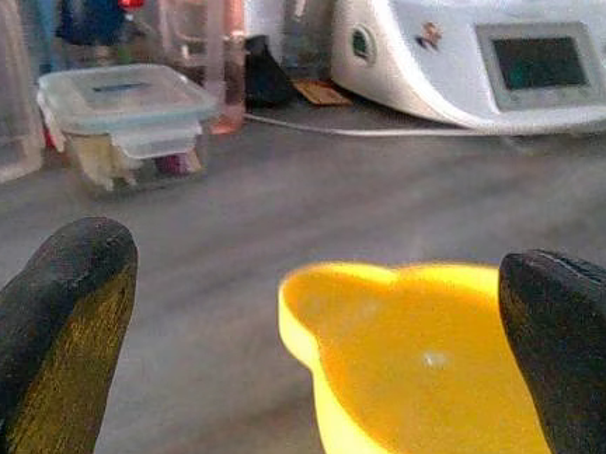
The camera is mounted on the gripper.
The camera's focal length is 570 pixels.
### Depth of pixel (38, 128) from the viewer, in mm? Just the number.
433

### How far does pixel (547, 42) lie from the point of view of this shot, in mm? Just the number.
540

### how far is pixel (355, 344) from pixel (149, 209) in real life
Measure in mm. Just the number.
235

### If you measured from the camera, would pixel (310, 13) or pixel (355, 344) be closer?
pixel (355, 344)

